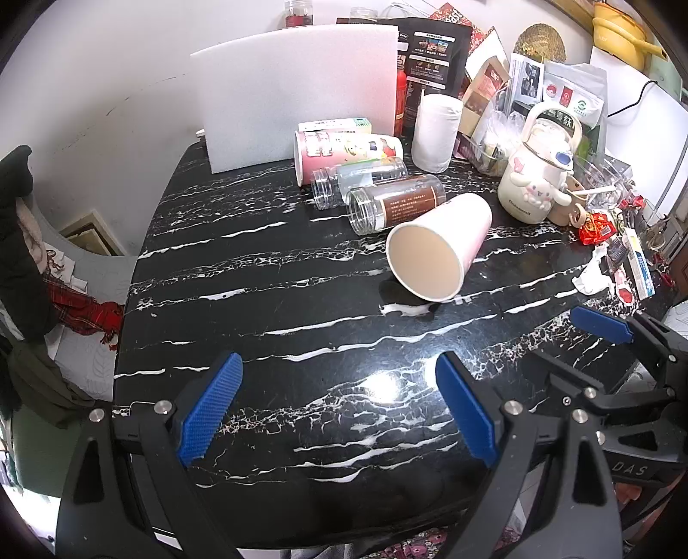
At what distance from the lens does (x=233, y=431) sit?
20.1cm

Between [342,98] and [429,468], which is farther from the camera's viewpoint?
[342,98]

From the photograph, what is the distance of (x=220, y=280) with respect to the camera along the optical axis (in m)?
0.30

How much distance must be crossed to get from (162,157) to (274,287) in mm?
610

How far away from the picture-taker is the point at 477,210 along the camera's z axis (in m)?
0.27

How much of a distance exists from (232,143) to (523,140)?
0.48 metres

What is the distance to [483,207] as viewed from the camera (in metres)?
0.28

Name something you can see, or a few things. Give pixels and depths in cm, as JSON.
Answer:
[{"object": "pink printed can", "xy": [344, 151], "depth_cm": 35.2}, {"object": "cartoon kettle", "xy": [538, 172], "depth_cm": 27.1}, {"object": "pink paper cup", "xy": [443, 245], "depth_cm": 22.1}, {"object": "paper roll", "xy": [437, 131], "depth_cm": 36.6}, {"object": "white foam board", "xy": [297, 90], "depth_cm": 36.5}, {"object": "black marble table", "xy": [301, 327], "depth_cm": 26.5}]

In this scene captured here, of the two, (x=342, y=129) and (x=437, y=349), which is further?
(x=342, y=129)

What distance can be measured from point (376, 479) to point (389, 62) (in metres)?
0.56

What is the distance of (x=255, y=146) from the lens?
42.7cm

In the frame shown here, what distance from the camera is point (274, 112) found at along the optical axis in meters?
0.39

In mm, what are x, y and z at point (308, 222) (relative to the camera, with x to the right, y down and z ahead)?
(-42, -72, 354)

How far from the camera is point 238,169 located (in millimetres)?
449

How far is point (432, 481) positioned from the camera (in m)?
0.17

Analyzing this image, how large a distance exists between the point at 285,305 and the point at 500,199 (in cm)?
36.8

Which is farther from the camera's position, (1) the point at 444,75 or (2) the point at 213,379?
(1) the point at 444,75

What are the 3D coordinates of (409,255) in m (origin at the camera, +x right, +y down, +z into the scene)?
(0.072, -0.020, 0.264)
